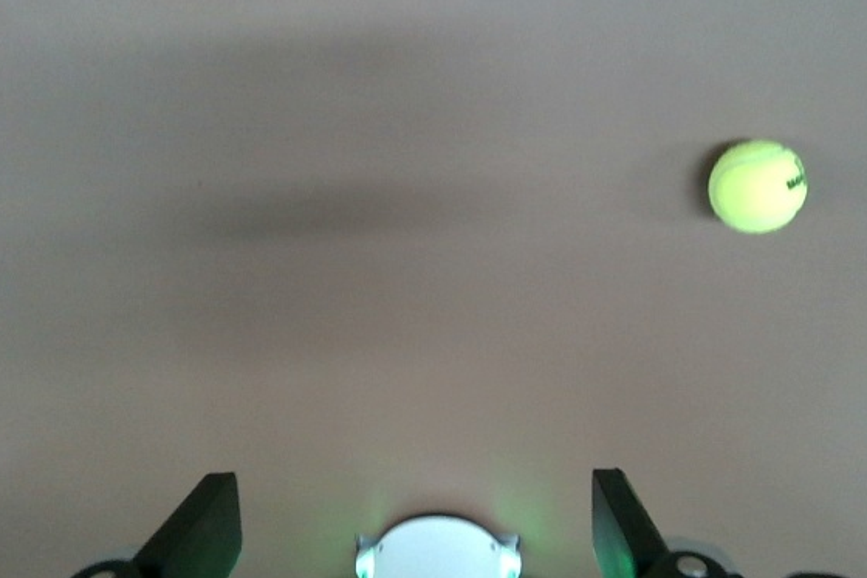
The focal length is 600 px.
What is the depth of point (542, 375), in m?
0.577
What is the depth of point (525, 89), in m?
0.454
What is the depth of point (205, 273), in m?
0.527
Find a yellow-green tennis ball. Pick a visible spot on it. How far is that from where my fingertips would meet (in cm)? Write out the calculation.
Where the fingertips would meet: pixel (416, 481), depth ~ 16.4 cm
Yellow-green tennis ball: pixel (756, 186), depth ~ 43.7 cm
Ahead = object depth - fingertip depth = 43.7 - 16.4 = 27.3 cm
Right of the fingertips ~ 23.1 cm
Down from the fingertips ~ -11.5 cm
Straight-line distance = sqrt(ahead**2 + right**2 + down**2) = sqrt(27.3**2 + 23.1**2 + (-11.5)**2) = 37.6 cm
